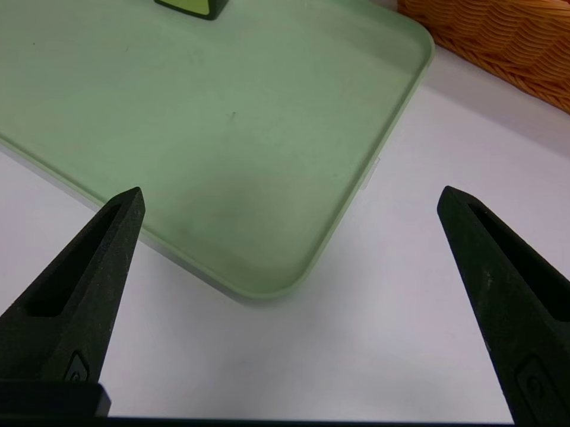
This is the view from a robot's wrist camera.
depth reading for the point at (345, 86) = 30.8 centimeters
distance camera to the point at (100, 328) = 8.4 centimeters
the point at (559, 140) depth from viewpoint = 30.4 centimeters
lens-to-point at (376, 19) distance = 33.5 centimeters
